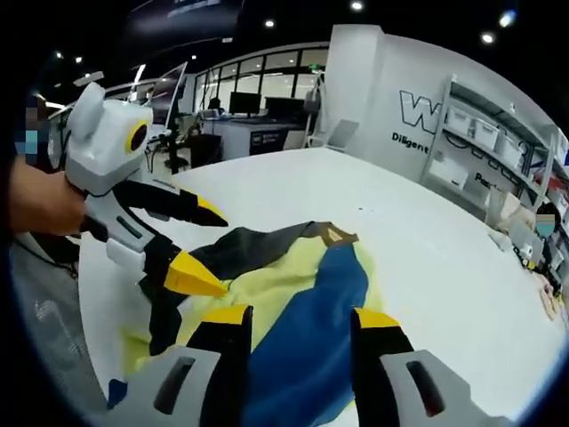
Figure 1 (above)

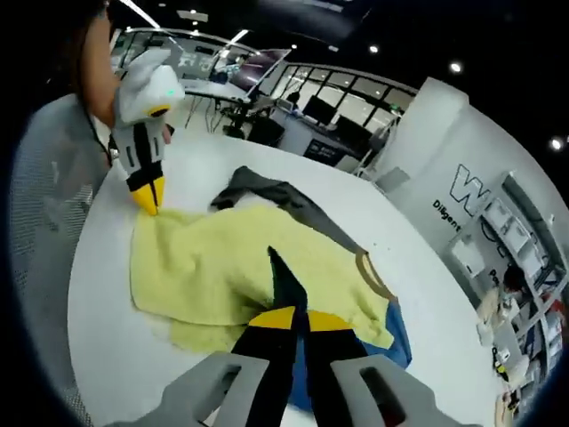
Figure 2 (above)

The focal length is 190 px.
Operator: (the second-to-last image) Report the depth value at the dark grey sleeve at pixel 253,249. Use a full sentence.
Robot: The camera is 25.5 centimeters from the dark grey sleeve at pixel 253,249.
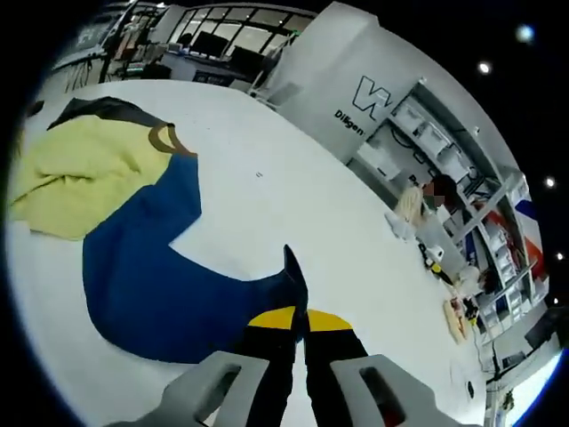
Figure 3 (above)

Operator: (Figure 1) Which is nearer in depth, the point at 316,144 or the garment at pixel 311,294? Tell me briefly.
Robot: The nearer one is the garment at pixel 311,294.
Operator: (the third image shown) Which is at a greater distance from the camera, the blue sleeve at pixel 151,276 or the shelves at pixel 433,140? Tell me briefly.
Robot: It would be the shelves.
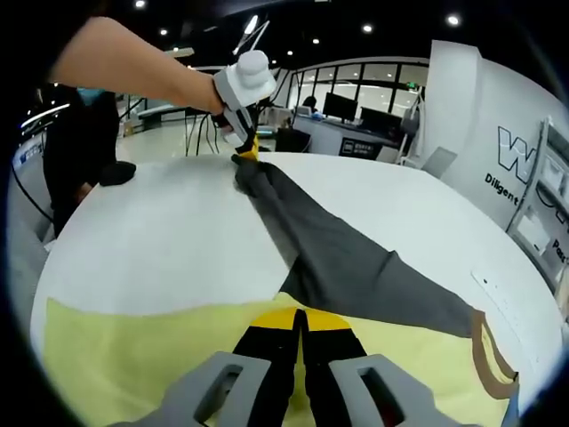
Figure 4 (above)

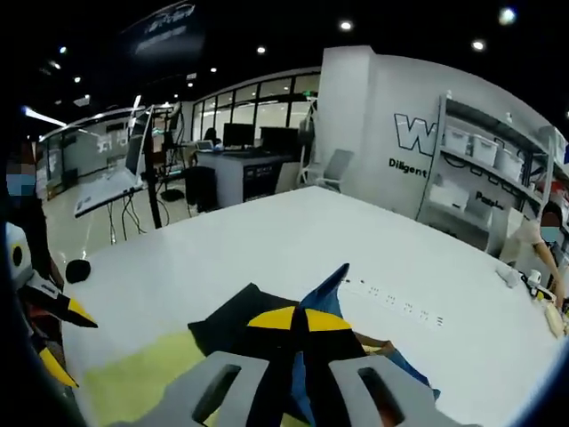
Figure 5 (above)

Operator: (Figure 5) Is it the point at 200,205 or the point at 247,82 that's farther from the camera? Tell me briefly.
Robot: Farther: the point at 247,82
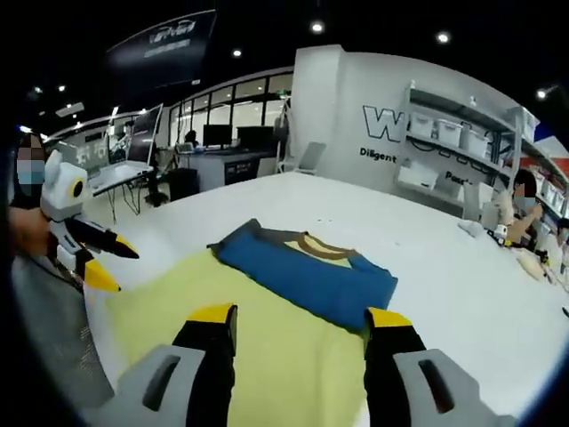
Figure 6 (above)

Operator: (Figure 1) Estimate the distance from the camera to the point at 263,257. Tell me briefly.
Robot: 25.0 centimeters.
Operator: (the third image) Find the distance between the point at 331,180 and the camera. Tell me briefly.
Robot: 55.6 centimeters, roughly.
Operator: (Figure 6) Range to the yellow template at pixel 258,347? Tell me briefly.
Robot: Around 18.7 centimeters.
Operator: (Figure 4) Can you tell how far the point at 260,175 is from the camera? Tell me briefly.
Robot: Close to 25.9 centimeters.
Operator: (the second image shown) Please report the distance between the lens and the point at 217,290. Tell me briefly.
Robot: 17.8 centimeters.
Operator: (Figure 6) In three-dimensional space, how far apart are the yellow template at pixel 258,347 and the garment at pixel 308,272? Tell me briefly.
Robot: Close to 15.9 centimeters.
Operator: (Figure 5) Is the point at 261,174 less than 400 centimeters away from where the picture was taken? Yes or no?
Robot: yes
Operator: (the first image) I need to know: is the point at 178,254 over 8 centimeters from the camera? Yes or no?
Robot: yes
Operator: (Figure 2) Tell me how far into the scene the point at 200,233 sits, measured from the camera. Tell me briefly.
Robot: Around 22.3 centimeters.
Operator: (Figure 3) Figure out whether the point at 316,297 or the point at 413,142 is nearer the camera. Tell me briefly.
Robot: The point at 316,297 is closest.
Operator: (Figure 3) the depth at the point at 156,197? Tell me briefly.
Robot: Maybe 17.7 centimeters.
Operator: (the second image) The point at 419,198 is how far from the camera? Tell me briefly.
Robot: Roughly 215.0 centimeters.
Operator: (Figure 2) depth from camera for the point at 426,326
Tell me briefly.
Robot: I'd say 29.2 centimeters.
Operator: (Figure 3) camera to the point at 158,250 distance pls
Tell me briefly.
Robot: 14.9 centimeters from the camera.
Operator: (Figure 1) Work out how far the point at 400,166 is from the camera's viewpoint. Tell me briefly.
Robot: Looks like 215.8 centimeters.
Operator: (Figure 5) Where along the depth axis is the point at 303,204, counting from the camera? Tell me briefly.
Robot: The camera is 75.9 centimeters from the point at 303,204.
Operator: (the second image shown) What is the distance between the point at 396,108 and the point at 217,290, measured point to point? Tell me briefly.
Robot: About 388.4 centimeters.
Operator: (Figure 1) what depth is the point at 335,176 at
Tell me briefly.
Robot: 62.4 centimeters, roughly.
